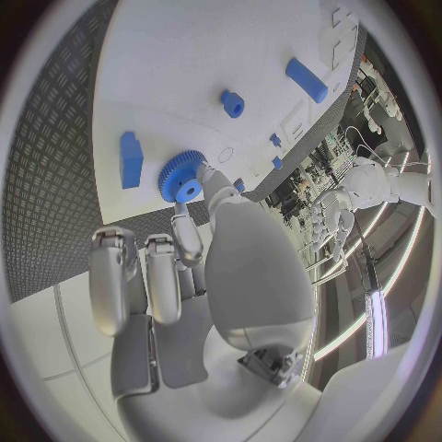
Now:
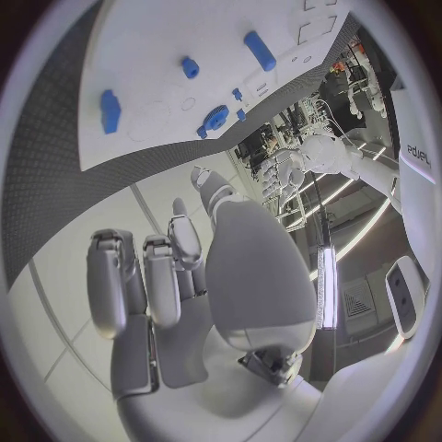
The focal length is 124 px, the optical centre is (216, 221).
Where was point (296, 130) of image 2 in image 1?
[327, 167]
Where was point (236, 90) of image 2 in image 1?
[273, 136]
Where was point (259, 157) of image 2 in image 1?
[290, 203]
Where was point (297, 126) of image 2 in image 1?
[328, 163]
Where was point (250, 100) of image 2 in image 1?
[287, 145]
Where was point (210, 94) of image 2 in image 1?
[248, 141]
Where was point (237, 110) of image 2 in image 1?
[272, 159]
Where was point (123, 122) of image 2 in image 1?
[149, 175]
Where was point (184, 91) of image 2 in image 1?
[221, 138]
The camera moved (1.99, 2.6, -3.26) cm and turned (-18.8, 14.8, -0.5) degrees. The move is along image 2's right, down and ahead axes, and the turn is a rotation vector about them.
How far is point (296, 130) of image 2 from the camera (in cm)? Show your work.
Match in image 1: (327, 167)
Lens distortion: too large to triangulate
Depth ≈ 65.1 cm
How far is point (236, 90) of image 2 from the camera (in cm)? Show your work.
Match in image 1: (273, 136)
Lens distortion: too large to triangulate
Depth ≈ 18.6 cm
